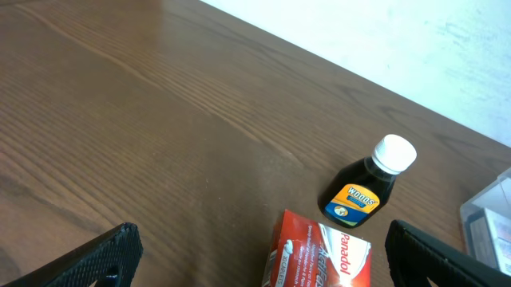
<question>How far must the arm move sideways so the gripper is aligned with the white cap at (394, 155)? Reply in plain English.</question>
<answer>For the white cap at (394, 155): 0.114 m right.</answer>
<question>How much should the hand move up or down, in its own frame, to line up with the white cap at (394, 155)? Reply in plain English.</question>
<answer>The gripper should go 0.030 m down.</answer>
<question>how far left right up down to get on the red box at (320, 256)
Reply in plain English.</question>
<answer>That's 0.053 m right and 0.106 m down.</answer>
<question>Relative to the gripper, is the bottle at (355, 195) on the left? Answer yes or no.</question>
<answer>no</answer>
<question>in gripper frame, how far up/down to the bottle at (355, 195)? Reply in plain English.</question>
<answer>It's 0.081 m down.</answer>
